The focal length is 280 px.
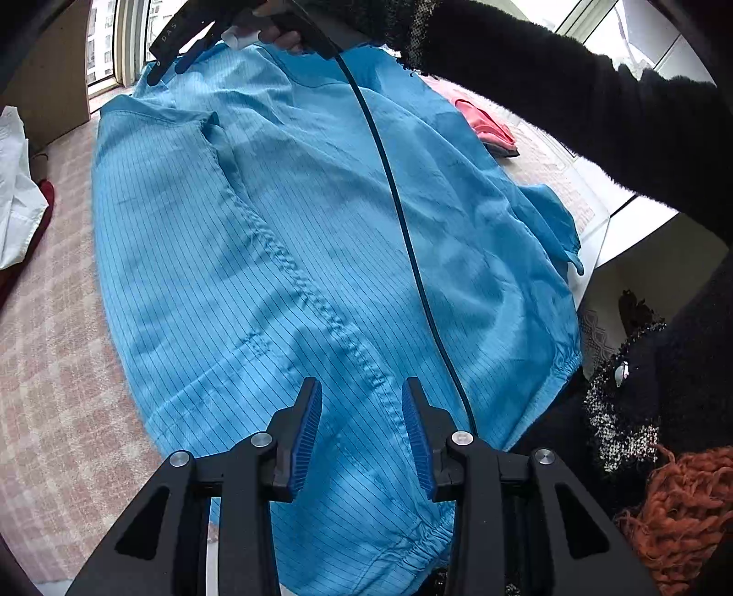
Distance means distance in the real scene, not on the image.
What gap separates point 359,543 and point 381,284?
0.600ft

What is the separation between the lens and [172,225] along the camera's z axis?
0.519 ft

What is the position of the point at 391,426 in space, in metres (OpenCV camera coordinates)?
(0.018, 0.070, 0.158)

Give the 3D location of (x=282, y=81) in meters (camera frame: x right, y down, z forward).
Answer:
(-0.113, -0.324, 0.286)

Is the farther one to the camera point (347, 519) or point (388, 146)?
point (388, 146)

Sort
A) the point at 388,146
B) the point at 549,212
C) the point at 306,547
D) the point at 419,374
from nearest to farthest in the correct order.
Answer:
the point at 306,547
the point at 419,374
the point at 388,146
the point at 549,212

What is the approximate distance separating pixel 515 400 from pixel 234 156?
345mm

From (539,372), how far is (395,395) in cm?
19.0

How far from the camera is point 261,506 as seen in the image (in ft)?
0.173

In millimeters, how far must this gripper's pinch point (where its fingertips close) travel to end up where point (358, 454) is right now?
53

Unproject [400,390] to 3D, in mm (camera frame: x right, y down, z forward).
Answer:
(24, 51, 173)

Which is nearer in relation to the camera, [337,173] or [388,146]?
[337,173]

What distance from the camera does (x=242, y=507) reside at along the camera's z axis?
0.050 meters

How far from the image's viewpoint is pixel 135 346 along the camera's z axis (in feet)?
0.412

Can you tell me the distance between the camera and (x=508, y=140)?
1.442 feet

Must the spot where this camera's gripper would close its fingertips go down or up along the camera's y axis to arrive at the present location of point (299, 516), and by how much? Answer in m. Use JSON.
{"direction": "down", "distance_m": 0.081}

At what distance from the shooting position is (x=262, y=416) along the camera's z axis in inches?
5.25

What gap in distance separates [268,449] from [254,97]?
367 mm

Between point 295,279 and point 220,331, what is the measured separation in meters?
0.060

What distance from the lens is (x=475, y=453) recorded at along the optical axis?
6.9cm

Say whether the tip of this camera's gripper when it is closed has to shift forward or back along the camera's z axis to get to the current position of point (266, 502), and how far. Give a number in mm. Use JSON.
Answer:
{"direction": "back", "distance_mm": 71}

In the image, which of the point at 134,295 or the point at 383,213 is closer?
the point at 134,295

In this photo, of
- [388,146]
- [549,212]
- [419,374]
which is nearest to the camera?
[419,374]

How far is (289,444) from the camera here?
7.6cm

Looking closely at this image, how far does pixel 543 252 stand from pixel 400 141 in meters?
0.220

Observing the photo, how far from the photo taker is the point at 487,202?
1.001ft

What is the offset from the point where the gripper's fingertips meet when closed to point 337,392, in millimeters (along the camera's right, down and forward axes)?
(-14, 12, 26)
